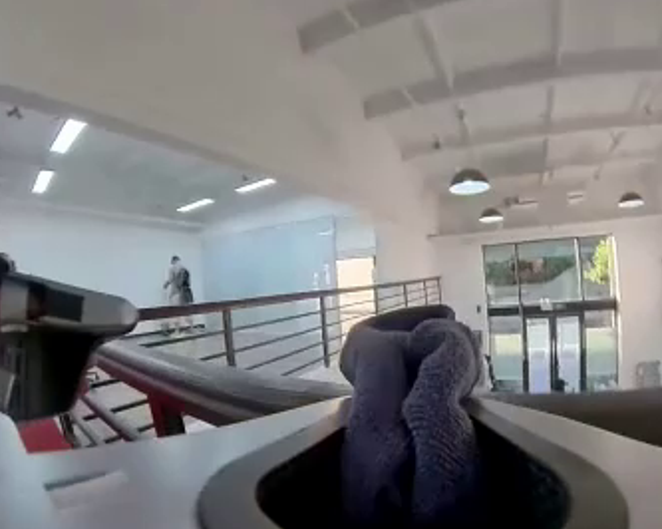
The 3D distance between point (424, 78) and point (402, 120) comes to 0.97 m.
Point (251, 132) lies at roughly 2.56 m from the camera.
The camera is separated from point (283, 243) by 6.14 m.
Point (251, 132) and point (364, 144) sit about 2.11 m from each other.
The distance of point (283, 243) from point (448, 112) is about 3.90 m.
